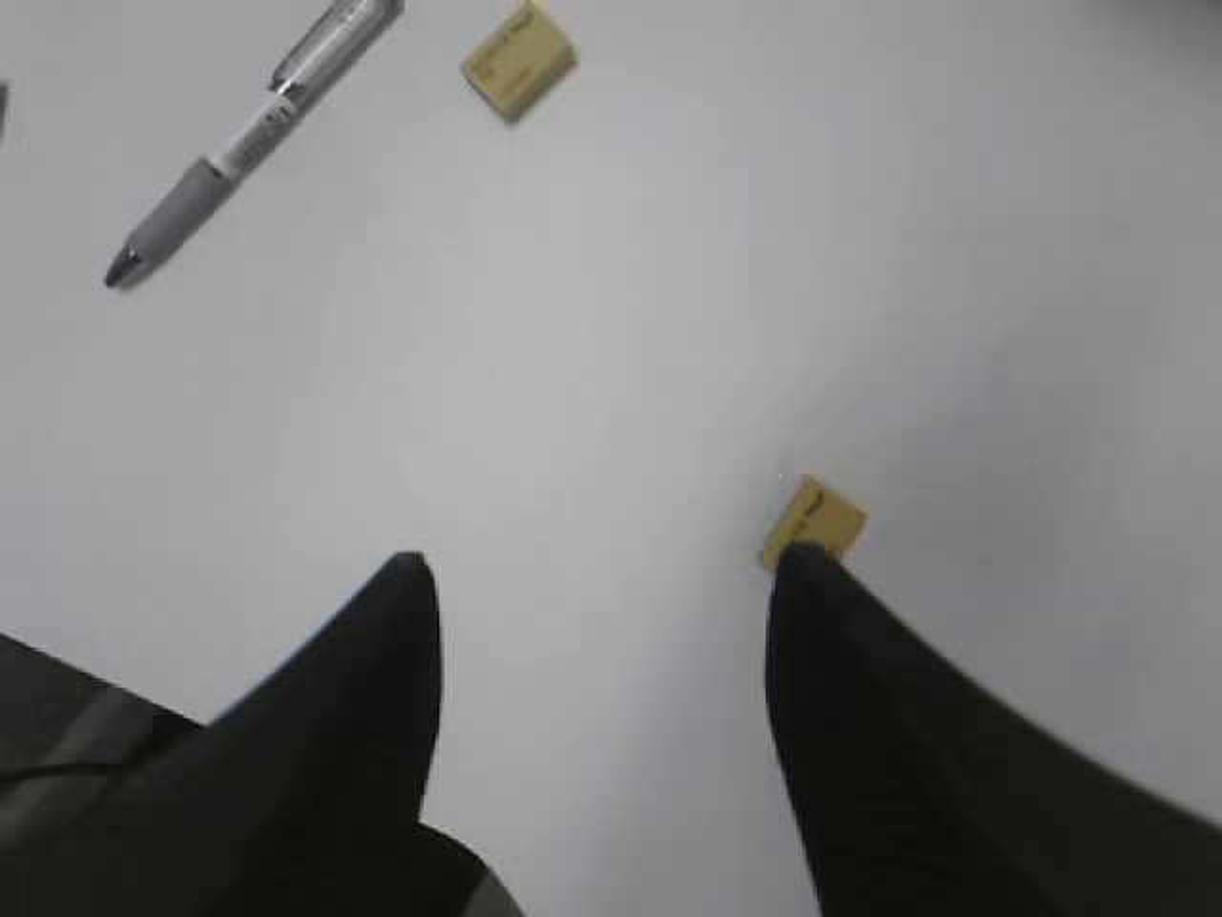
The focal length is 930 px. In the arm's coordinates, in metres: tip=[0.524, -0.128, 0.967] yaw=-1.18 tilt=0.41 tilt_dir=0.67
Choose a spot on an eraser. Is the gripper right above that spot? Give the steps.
Eraser: at (821, 516)
Where the gripper would land: (663, 481)
Error right in the image ≈ 0.050 m
Error up in the image ≈ -0.010 m
Image right, in the arm's axes = (cos(yaw), sin(yaw)) = (cos(-1.18), sin(-1.18)) = (0.381, -0.925)
Image up, in the arm's axes = (-sin(yaw), cos(yaw)) = (0.925, 0.381)
Move = error right * image right + error up * image up = 0.050 * (0.381, -0.925) + (-0.010) * (0.925, 0.381) = (0.010, -0.050) m
Target = tip + move = (0.524, -0.128) + (0.010, -0.050) = (0.534, -0.178) m
Length of the move = sqrt(0.010^2 + (-0.050)^2) = 0.051 m
Lined up (within 0.02 m)? 0.051 >= 0.02, so no
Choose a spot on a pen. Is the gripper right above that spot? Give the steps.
Pen: at (312, 71)
Where the gripper would land: (663, 481)
Error right in the image ≈ -0.116 m
Error up in the image ≈ 0.135 m
Image right, in the arm's axes = (cos(yaw), sin(yaw)) = (cos(-1.18), sin(-1.18)) = (0.381, -0.925)
Image up, in the arm's axes = (-sin(yaw), cos(yaw)) = (0.925, 0.381)
Move = error right * image right + error up * image up = -0.116 * (0.381, -0.925) + 0.135 * (0.925, 0.381) = (0.081, 0.159) m
Target = tip + move = (0.524, -0.128) + (0.081, 0.159) = (0.605, 0.031) m
Length of the move = sqrt(0.081^2 + 0.159^2) = 0.178 m
Lined up (within 0.02 m)? 0.178 >= 0.02, so no
